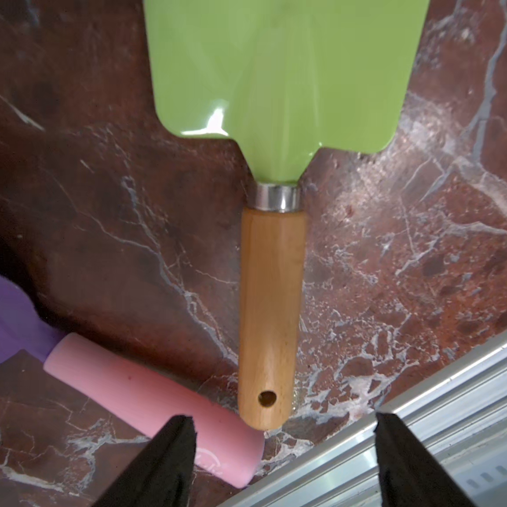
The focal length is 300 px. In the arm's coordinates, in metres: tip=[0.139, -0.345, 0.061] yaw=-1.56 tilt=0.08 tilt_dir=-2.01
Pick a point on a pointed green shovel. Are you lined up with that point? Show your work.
Pointed green shovel: at (286, 75)
Spot straight below the gripper: (280, 385)
Error right in the image ~ 0.004 m
Error up in the image ~ 0.093 m
Image right, in the arm's axes = (cos(yaw), sin(yaw)) = (cos(-1.56), sin(-1.56)) = (0.011, -1.000)
Image up, in the arm's axes = (-sin(yaw), cos(yaw)) = (1.000, 0.011)
Move = error right * image right + error up * image up = 0.004 * (0.011, -1.000) + 0.093 * (1.000, 0.011) = (0.093, -0.003) m
New position = tip + move = (0.139, -0.345) + (0.093, -0.003) = (0.232, -0.348) m
Distance to move = sqrt(0.093**2 + (-0.003)**2) = 0.093 m
Lined up (within 0.02 m)? 0.093 >= 0.02, so no
